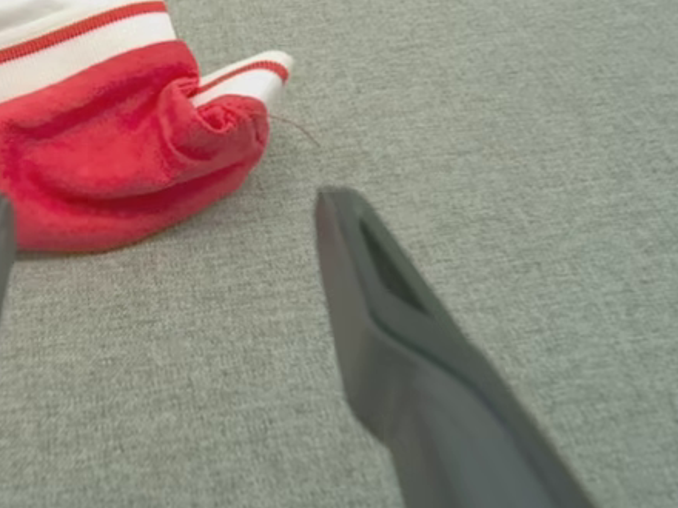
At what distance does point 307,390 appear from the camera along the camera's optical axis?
17.6cm

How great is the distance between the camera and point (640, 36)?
0.893ft

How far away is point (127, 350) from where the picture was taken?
0.17 m

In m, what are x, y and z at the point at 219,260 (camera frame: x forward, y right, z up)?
(0.192, -0.030, -0.002)

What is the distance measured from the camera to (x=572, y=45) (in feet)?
0.87

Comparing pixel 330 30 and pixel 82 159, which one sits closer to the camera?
pixel 82 159

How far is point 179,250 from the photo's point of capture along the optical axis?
192mm

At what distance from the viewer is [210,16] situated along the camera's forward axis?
0.25 metres

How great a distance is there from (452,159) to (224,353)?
0.288 feet

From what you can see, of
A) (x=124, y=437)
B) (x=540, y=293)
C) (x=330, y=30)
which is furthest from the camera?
(x=330, y=30)

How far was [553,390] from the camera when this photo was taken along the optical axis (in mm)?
187

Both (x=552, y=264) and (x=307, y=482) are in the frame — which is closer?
(x=307, y=482)

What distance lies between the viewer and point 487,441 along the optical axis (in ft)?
0.26

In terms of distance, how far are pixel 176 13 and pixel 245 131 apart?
0.10 metres

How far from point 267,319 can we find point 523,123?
0.10 meters

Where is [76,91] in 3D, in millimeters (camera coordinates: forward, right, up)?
(169, -61, 38)

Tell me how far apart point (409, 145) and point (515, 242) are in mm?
39

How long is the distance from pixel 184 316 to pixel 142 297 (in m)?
0.01

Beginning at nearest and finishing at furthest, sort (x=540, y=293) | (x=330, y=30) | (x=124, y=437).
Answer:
(x=124, y=437) → (x=540, y=293) → (x=330, y=30)

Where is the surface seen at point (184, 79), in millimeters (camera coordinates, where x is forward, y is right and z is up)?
(178, -36, 42)

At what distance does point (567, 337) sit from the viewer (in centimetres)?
19.5

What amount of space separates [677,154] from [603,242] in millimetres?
44
